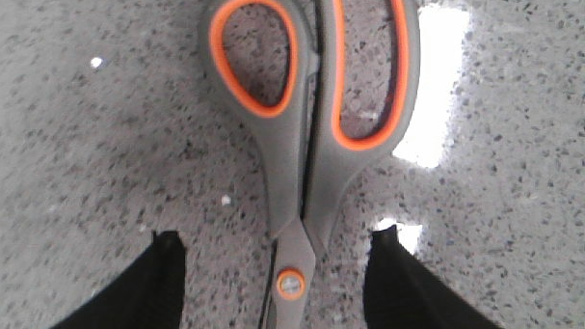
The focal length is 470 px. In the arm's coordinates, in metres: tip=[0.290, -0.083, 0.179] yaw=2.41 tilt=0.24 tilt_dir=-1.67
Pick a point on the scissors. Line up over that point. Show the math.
Scissors: pixel (305, 182)
Spot straight below the gripper: (295, 198)
Gap right in the image ≈ 0.005 m
Gap up in the image ≈ 0.005 m
Image right, in the arm's axes = (cos(yaw), sin(yaw)) = (cos(2.41), sin(2.41)) = (-0.744, 0.668)
Image up, in the arm's axes = (-sin(yaw), cos(yaw)) = (-0.668, -0.744)
Move = gap right × image right + gap up × image up = 0.005 × (-0.744, 0.668) + 0.005 × (-0.668, -0.744) = (-0.007, 0.000) m
New position = tip + move = (0.290, -0.083) + (-0.007, 0.000) = (0.283, -0.083) m
Distance to move = √((-0.007)² + 0.000²) = 0.007 m
Lined up before the move (within 0.02 m)? 0.007 < 0.02, so yes
